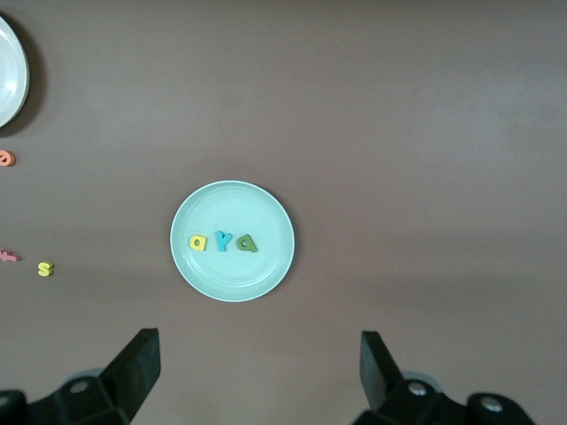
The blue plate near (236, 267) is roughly twenty centimetres across.
